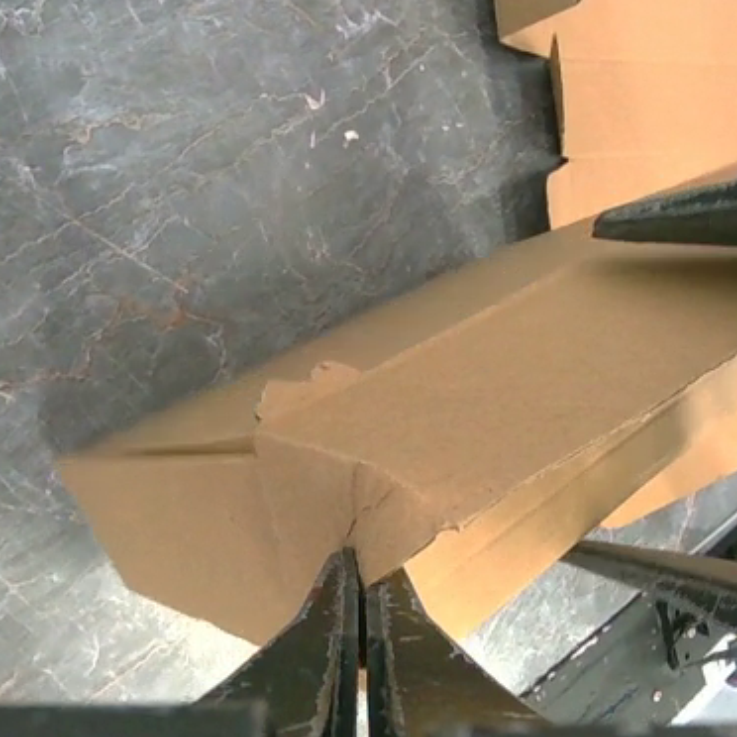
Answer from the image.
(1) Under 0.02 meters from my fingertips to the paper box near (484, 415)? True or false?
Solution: False
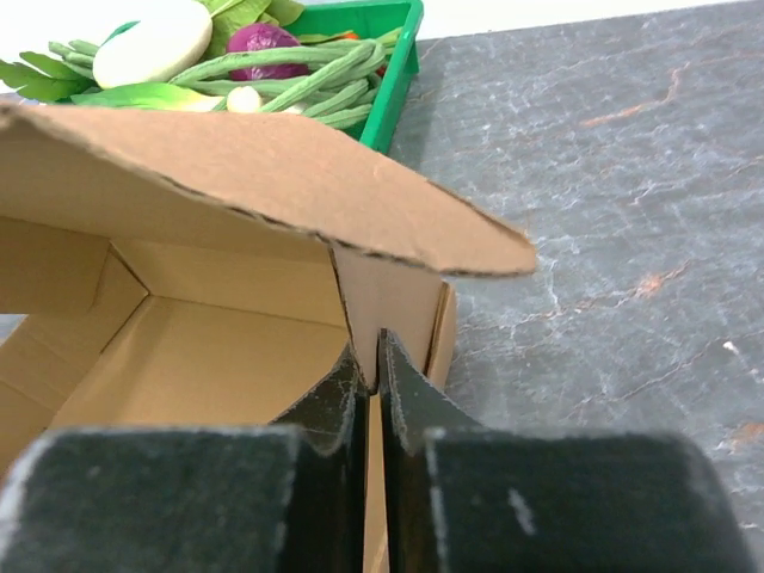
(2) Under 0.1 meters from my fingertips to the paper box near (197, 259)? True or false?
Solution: False
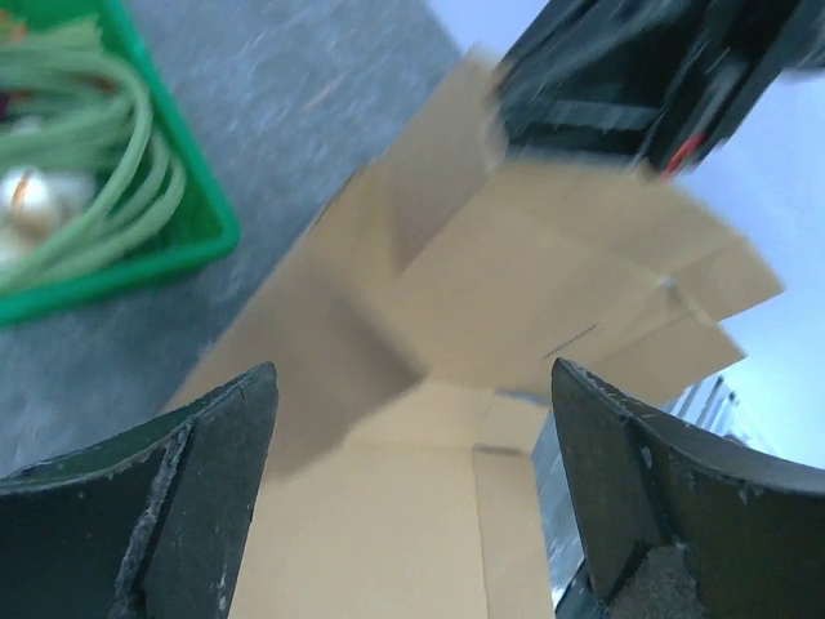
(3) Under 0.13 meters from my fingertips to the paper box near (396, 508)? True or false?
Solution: False
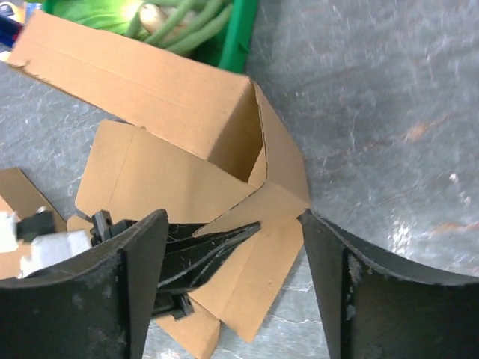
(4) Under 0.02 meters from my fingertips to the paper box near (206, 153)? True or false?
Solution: False
